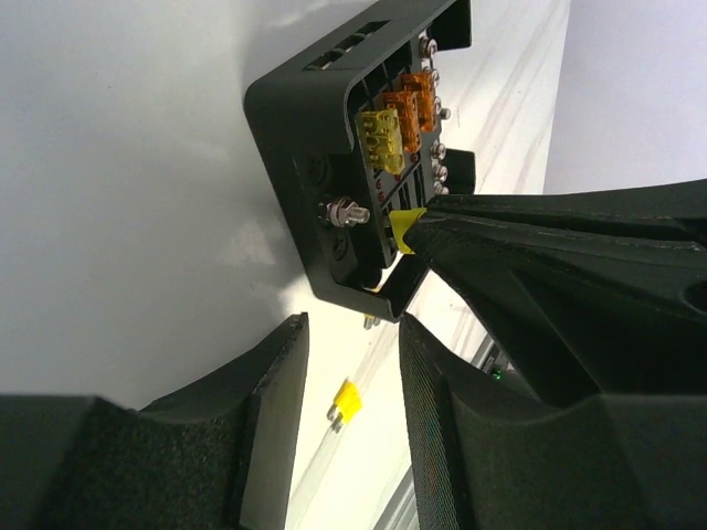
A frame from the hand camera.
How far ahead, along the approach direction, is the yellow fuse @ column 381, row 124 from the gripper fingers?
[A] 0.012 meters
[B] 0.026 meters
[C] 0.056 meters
[B]
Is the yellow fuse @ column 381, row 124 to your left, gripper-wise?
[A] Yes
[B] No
[B]
